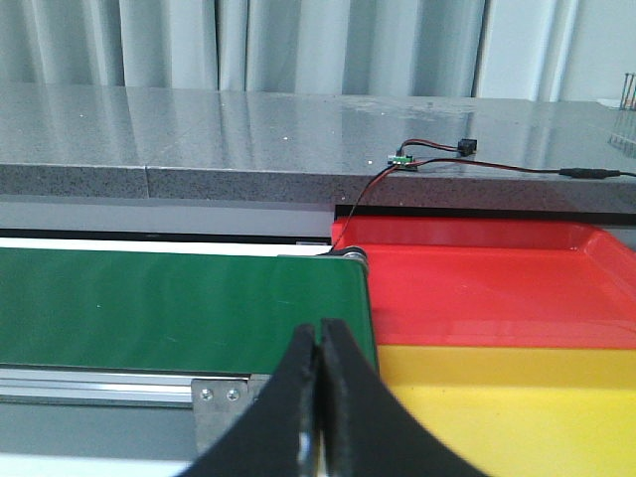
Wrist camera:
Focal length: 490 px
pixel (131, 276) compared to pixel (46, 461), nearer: pixel (46, 461)
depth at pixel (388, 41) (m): 1.190
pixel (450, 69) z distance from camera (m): 1.197
